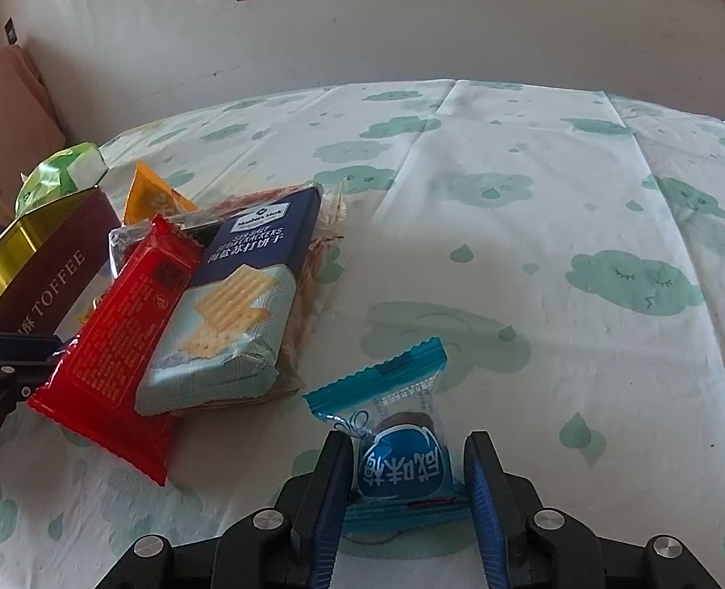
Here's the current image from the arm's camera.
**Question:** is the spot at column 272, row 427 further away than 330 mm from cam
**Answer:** No

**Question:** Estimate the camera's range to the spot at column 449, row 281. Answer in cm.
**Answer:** 18.3 cm

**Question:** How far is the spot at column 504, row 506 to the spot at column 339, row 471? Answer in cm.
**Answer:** 4.0 cm

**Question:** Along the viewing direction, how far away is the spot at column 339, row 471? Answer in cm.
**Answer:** 9.0 cm

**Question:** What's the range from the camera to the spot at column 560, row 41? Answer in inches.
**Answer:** 31.7 in

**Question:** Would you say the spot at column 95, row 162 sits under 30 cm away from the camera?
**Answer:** No

